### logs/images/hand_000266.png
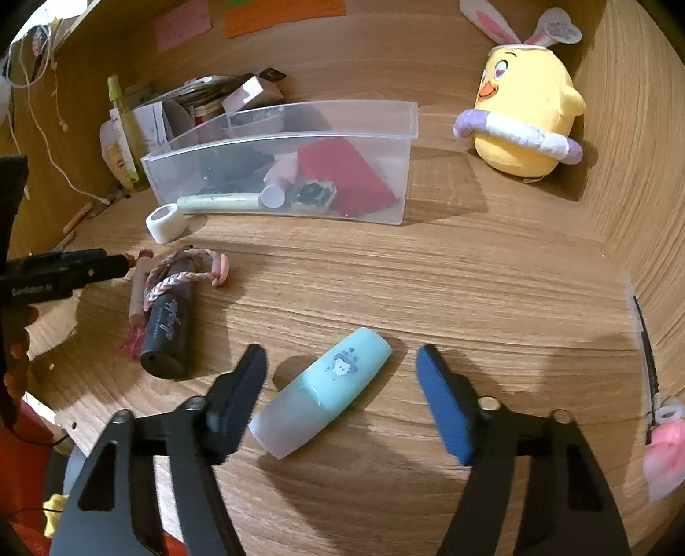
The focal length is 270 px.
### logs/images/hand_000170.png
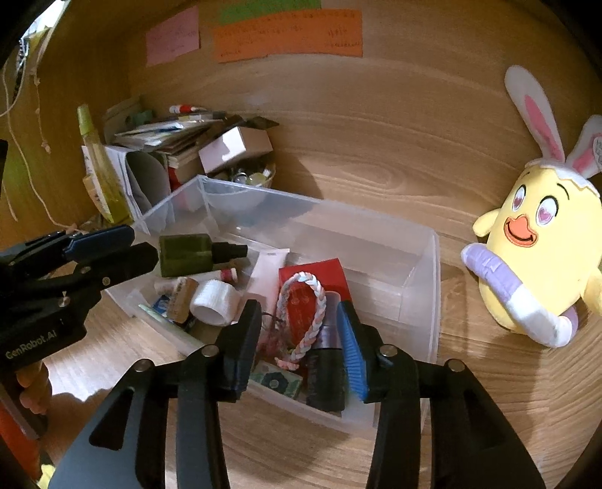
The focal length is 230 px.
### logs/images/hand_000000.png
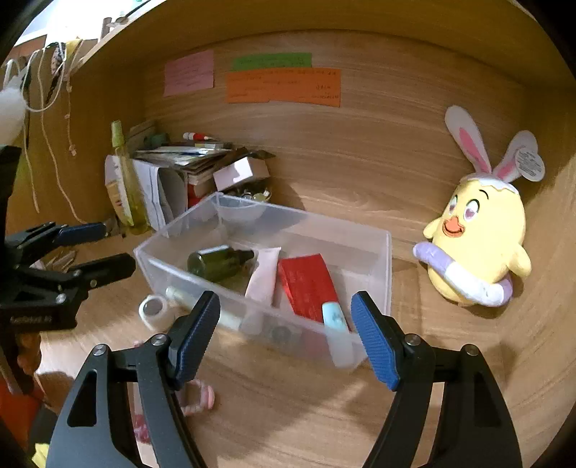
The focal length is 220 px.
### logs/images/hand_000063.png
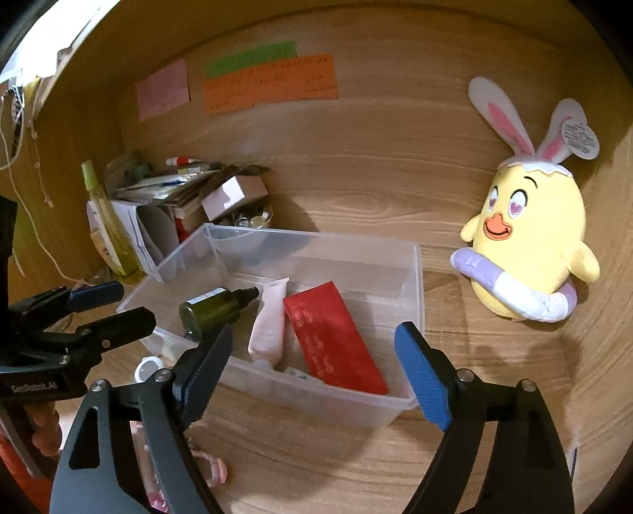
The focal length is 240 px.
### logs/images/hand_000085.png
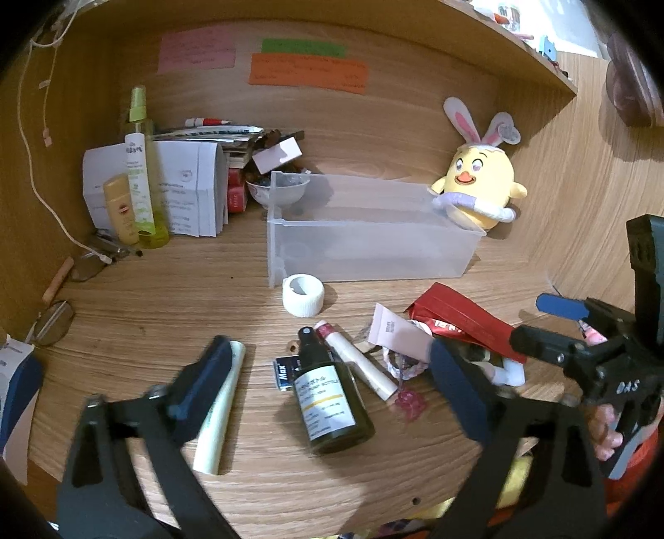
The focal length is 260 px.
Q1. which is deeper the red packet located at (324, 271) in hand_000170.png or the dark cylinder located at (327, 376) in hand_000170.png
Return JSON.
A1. {"estimate": "red packet"}

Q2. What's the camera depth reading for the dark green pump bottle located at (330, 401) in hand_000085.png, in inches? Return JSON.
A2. {"estimate_in": 5.1}

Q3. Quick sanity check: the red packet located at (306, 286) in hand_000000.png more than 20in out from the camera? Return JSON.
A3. {"estimate": false}

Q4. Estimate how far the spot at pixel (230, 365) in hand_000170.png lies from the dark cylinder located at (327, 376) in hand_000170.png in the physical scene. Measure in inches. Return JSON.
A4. {"estimate_in": 3.5}

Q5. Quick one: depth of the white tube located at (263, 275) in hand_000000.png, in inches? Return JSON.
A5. {"estimate_in": 10.9}

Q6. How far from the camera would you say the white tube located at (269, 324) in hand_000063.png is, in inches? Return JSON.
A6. {"estimate_in": 9.4}

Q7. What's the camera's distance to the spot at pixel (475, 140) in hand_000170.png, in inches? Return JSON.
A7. {"estimate_in": 7.3}

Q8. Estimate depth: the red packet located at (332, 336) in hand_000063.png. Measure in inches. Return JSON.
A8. {"estimate_in": 8.5}

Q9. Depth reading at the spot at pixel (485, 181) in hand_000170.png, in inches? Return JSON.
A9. {"estimate_in": 8.2}

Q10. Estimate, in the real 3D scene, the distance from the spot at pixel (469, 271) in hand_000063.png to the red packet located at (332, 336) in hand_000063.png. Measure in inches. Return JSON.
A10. {"estimate_in": 5.8}

